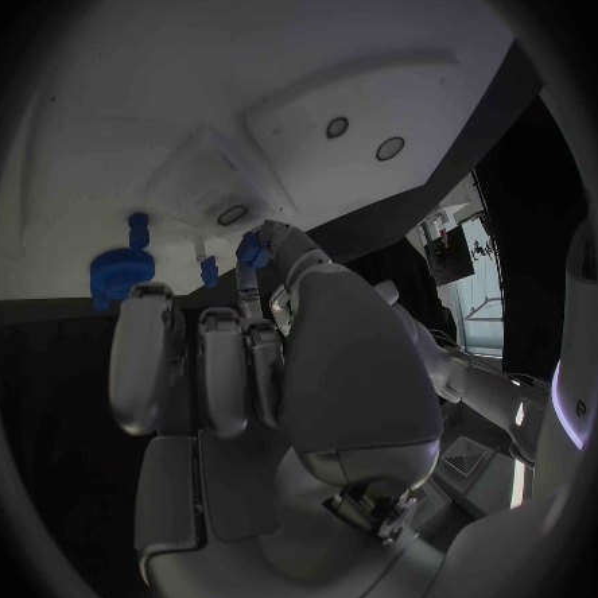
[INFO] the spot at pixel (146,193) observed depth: 0.070 metres
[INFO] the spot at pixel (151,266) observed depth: 0.127 metres
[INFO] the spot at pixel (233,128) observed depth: 0.065 metres
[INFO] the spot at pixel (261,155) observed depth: 0.087 metres
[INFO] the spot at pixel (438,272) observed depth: 1.290 metres
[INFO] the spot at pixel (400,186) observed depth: 0.174 metres
